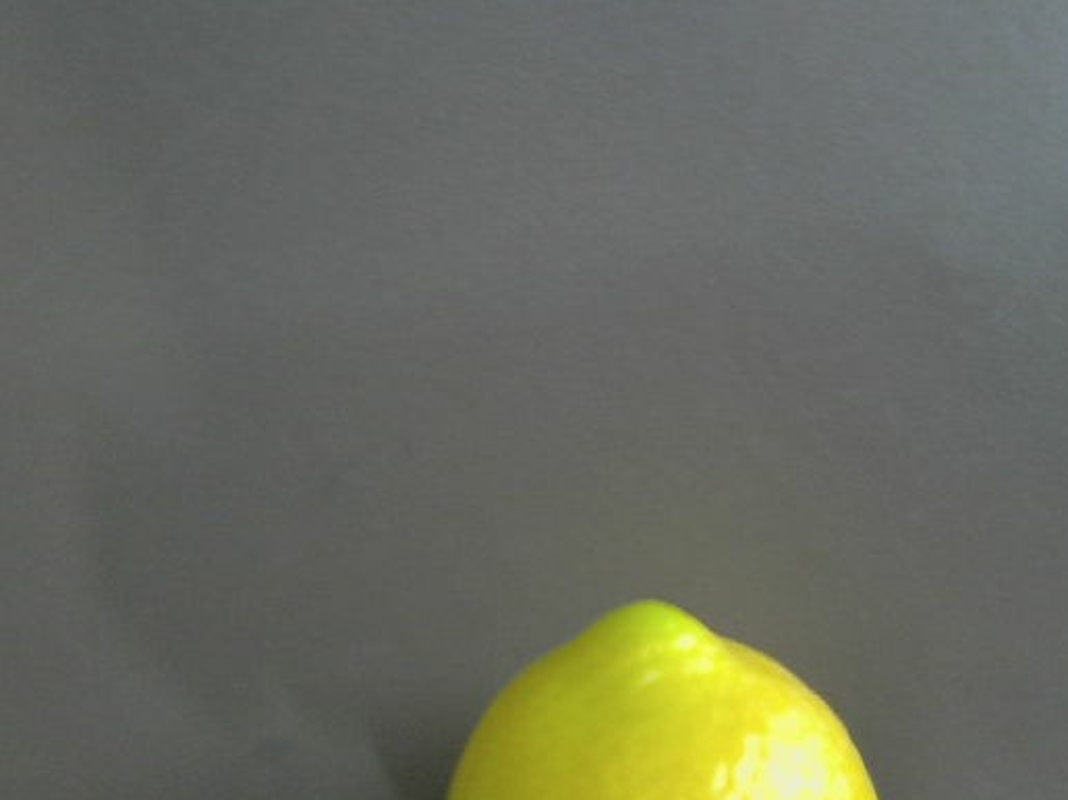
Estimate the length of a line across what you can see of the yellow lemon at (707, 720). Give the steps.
True span ≈ 4.9 cm
Edge pixels: (482, 720), (838, 720)
Apparent span = 838 - 482 = 356 px
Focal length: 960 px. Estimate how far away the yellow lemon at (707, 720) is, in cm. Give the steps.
Depth = focal length × true span / apparent span = 960 × 4.9 / 356 = 13.2 cm
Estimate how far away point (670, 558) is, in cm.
17.6
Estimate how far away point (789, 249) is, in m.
0.174
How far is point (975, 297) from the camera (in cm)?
17.3
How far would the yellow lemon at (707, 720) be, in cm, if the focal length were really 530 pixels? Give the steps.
Depth = focal length × true span / apparent span = 530 × 4.9 / 356 = 7.3 cm
